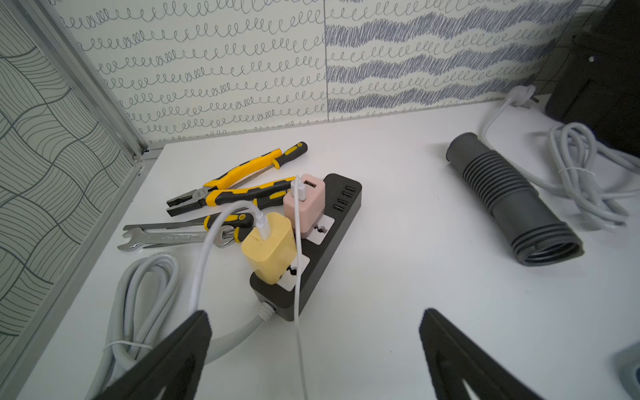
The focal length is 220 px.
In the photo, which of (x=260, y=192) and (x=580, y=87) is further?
(x=580, y=87)

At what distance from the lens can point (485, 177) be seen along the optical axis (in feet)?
0.807

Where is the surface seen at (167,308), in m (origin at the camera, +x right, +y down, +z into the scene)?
(-0.135, 0.097, 0.203)

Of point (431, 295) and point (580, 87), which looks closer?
point (431, 295)

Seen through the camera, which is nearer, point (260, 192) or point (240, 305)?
point (240, 305)

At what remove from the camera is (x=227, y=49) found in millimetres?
352

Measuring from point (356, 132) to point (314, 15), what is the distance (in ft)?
0.564

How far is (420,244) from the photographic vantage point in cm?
23.5

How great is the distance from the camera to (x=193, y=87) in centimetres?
38.8

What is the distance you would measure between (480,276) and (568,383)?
0.252 ft

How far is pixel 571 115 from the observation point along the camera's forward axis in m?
0.331

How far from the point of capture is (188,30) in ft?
1.088

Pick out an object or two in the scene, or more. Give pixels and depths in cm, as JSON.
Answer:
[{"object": "black power strip", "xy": [309, 246], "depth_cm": 21.0}, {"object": "wrench", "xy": [166, 239], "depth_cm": 26.1}]

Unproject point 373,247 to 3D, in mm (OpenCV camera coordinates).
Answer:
(61, 53, 238)

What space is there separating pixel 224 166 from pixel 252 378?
0.875 ft

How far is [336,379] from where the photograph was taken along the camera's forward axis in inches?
6.66

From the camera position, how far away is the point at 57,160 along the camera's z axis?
0.319 meters

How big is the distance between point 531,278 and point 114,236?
0.452 m
